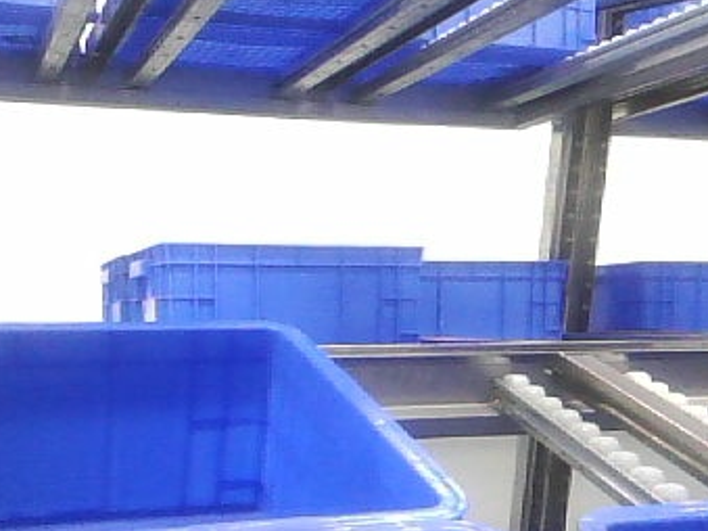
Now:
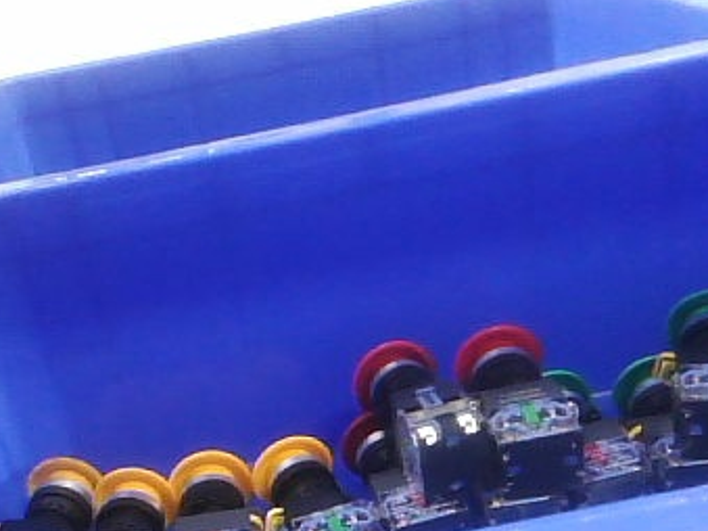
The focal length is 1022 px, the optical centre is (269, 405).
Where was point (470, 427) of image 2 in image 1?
out of view
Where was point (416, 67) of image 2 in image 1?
[144, 383]
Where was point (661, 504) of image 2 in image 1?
out of view
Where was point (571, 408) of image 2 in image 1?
out of view
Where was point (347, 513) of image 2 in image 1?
out of view
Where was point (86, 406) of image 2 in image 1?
out of view
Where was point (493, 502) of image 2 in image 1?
out of view
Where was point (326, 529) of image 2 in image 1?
out of view
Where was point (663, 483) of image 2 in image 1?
out of view
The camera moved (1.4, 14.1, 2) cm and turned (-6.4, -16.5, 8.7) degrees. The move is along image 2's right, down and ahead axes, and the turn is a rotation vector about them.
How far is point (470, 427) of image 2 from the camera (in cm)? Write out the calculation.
Same point in image 1: out of view, so can't triangulate
Depth by eye: about 40.2 cm
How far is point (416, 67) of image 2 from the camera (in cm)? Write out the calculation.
Same point in image 1: (144, 383)
Lens distortion: small
Without the rotation = (144, 383) rotated by (6.4, 16.5, -8.7) degrees = (429, 264)
Shift in y = 264 - 67 = 197 px
Pixels from centre = 264 - 405 = -141 px
Depth = (focal length * move down - pixels from centre * move ahead) / shift = (1022 * 14.1 - (-141) * 2) / 197 = (14410.2 - (-282)) / 197 = 14692.2 / 197 = 74.6 cm
